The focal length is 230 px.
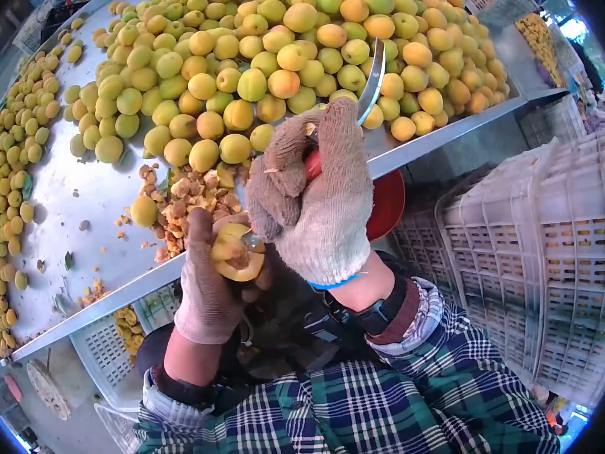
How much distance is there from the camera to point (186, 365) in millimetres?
188

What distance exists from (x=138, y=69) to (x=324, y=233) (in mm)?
379

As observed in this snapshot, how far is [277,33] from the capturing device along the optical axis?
0.240m

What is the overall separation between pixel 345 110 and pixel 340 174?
37 mm

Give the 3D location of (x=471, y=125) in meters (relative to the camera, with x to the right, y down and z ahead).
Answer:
(0.326, -0.190, 0.327)

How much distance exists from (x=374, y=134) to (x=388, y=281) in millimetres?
268

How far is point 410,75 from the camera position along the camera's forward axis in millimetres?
274

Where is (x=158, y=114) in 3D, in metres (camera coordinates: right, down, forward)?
(-0.218, -0.172, 0.273)

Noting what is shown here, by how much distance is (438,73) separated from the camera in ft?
0.867

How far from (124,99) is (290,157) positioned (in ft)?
1.062

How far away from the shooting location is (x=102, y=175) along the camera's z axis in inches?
11.44

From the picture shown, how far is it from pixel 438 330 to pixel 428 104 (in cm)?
33.2

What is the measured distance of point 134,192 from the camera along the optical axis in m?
0.302

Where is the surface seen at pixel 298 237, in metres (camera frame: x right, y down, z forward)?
(-0.003, 0.007, 0.162)

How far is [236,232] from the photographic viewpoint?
8.26 inches

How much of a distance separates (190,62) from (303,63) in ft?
0.540

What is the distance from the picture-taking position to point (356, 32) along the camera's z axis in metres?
0.251

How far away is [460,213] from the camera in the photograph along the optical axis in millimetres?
424
